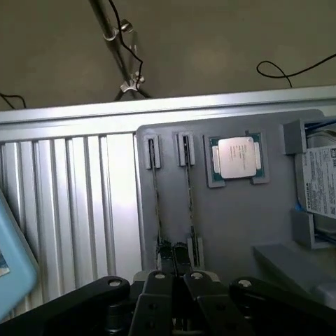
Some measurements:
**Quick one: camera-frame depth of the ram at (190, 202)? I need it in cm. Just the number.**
30.1

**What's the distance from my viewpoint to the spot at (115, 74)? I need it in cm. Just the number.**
117.7

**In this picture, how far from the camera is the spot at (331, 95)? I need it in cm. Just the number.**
32.0

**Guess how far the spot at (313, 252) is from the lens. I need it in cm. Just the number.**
30.5

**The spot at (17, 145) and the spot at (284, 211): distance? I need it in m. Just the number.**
0.309

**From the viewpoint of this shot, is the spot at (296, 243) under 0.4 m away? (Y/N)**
Y

